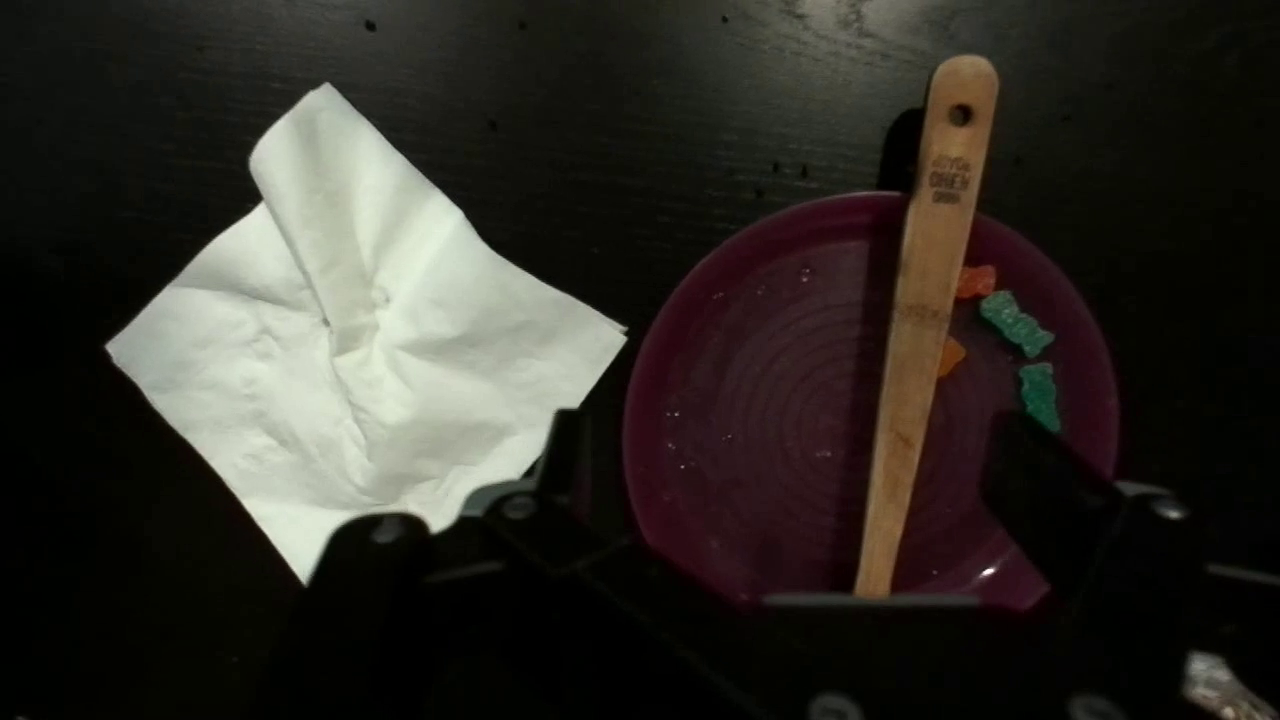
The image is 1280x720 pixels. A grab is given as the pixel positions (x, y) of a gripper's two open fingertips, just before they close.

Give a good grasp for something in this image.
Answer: [[842, 341], [951, 350]]

